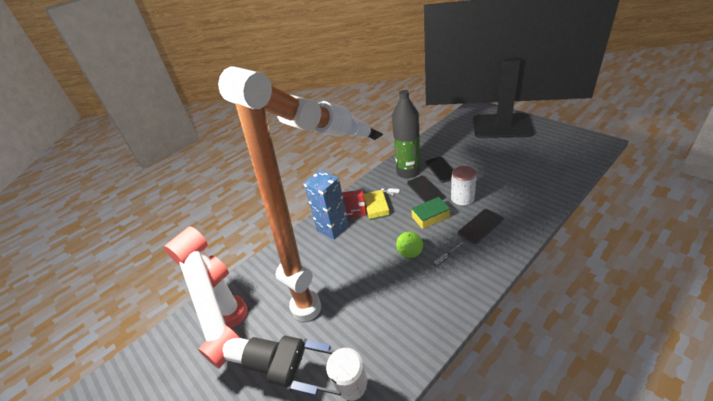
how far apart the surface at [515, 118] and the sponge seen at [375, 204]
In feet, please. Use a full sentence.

In the real scene, the surface at [515, 118] and the sponge seen at [375, 204] are separated by 2.4 feet, point to point.

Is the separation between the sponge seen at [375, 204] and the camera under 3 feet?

No

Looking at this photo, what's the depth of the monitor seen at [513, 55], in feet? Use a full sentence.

Looking through the camera, the monitor seen at [513, 55] is about 4.5 feet away.

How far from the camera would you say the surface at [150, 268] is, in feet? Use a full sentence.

From where the picture was taken, the surface at [150, 268] is about 6.9 feet away.

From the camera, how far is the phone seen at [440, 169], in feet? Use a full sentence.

The phone seen at [440, 169] has a depth from the camera of 4.6 feet.

